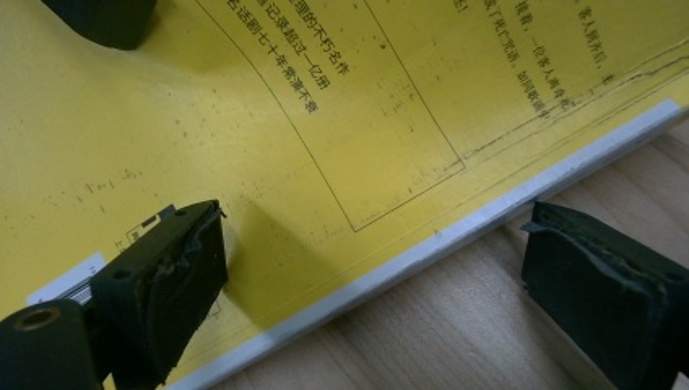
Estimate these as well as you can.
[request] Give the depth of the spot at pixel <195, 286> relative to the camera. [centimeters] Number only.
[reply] 7.3
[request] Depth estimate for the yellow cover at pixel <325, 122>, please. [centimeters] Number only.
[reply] 8.9
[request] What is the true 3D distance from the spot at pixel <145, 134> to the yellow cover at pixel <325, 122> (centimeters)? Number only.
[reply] 4.9
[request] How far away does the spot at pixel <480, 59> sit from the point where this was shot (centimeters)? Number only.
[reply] 8.5
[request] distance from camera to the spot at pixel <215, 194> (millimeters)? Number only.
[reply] 94
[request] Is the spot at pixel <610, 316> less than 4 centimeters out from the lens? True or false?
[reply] False.
